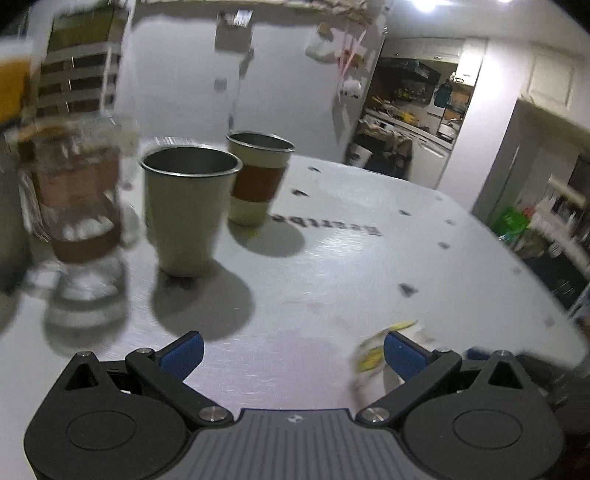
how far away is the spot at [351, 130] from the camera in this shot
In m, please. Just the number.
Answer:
1.20
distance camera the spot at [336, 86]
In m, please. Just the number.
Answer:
1.03
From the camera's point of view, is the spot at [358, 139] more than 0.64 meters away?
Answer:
Yes
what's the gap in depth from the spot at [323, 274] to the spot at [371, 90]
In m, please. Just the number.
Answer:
2.56
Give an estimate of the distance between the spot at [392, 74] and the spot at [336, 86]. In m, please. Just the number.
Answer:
2.60
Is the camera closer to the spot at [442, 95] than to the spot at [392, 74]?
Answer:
Yes
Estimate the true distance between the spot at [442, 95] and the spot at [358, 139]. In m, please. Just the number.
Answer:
1.92
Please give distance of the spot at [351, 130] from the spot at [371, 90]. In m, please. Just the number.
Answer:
2.39
